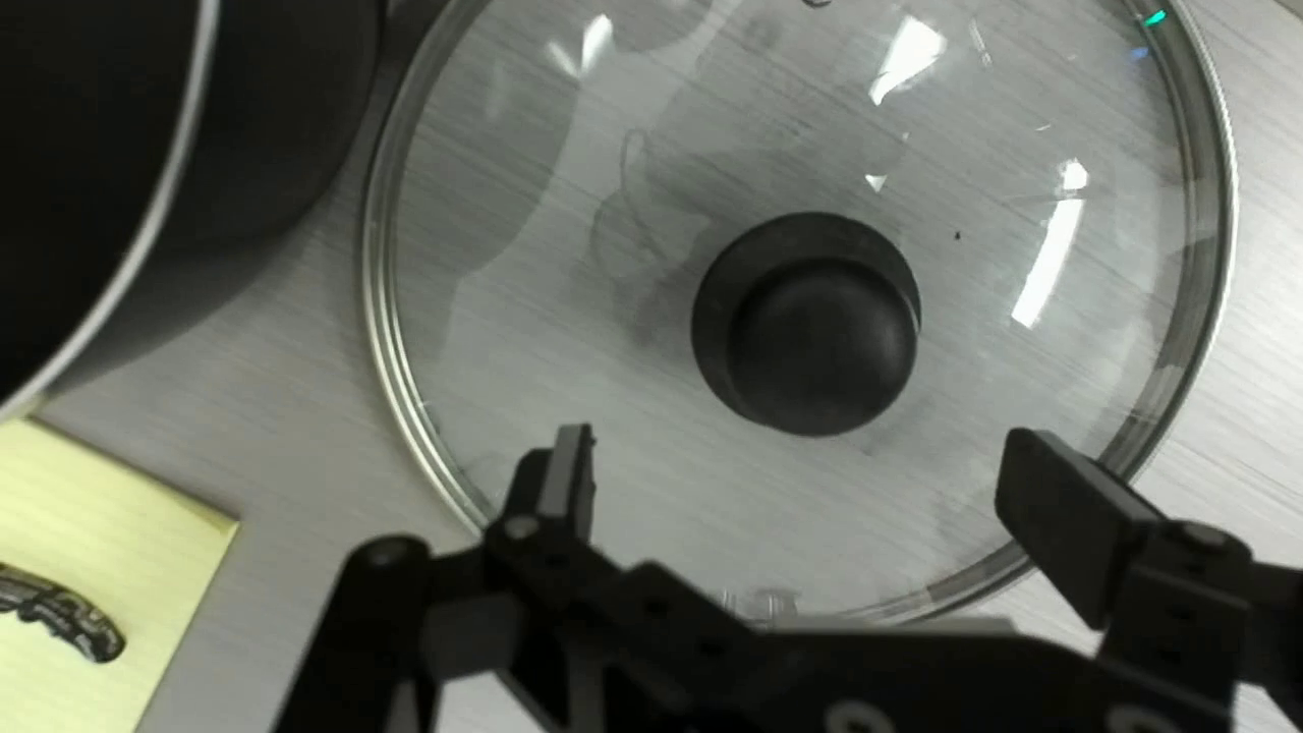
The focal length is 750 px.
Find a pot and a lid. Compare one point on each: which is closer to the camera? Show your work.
Pot: pixel (178, 133), depth ~ 11.1 cm
Lid: pixel (807, 237), depth ~ 18.9 cm
Comparison: 11.1 < 18.9
Closer to the camera: pot
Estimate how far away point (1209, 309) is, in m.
0.231
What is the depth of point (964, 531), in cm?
26.2
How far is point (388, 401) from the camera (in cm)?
24.5
